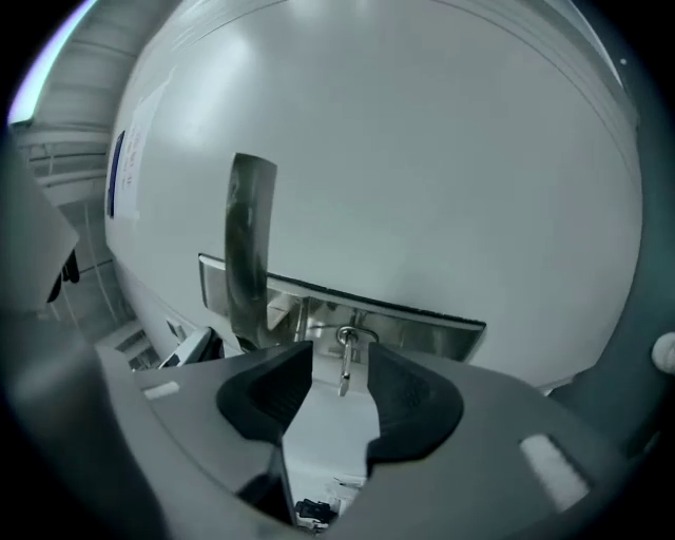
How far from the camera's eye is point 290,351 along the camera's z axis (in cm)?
8.0

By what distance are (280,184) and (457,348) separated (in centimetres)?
21.9

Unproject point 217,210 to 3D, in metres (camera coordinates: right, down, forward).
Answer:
(-0.125, -0.059, 0.132)

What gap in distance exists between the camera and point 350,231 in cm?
11.6

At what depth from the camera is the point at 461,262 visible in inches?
4.14

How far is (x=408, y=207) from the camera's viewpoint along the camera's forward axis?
0.10 meters

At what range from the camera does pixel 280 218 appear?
4.87 inches

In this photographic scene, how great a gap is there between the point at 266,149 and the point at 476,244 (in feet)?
0.60

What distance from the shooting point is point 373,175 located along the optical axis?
101mm

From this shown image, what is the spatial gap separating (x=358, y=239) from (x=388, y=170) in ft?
0.18

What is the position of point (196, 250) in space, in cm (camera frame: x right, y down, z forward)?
(-17.6, -2.2, 15.4)

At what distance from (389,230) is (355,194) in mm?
35

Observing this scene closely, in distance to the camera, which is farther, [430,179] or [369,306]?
[369,306]

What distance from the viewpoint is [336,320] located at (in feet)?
0.45

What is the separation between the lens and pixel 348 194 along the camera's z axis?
4.27 inches

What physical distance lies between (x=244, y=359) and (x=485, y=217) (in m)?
0.17

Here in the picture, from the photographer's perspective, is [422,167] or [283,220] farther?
[283,220]

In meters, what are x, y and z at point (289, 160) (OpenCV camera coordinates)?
(-0.041, -0.086, 0.109)

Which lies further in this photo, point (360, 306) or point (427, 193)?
point (360, 306)

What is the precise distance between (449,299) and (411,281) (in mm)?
38

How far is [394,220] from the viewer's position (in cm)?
10.7
